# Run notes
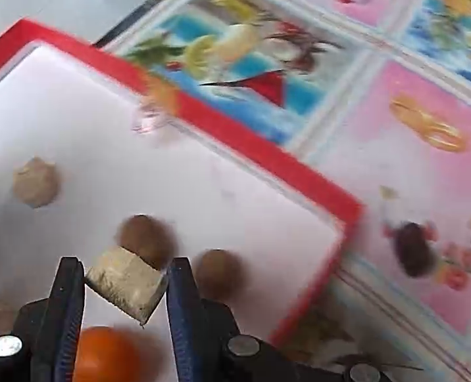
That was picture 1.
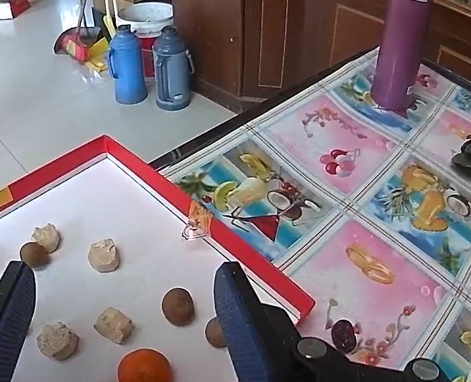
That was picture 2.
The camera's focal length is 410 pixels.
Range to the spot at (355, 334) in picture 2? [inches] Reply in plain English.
About 12.2 inches.
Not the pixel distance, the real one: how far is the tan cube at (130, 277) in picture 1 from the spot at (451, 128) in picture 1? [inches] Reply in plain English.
I'd say 8.2 inches.
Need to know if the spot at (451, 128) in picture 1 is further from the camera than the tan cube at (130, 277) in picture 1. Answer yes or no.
Yes
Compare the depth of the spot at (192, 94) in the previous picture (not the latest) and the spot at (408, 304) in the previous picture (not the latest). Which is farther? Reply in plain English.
I think the spot at (192, 94) in the previous picture (not the latest).
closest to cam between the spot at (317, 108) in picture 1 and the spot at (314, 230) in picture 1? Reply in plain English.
I'd say the spot at (314, 230) in picture 1.
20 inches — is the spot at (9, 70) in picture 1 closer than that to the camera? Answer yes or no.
Yes
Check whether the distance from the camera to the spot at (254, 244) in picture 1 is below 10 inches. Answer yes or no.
Yes
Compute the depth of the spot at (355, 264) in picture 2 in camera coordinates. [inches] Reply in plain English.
Around 14.1 inches.
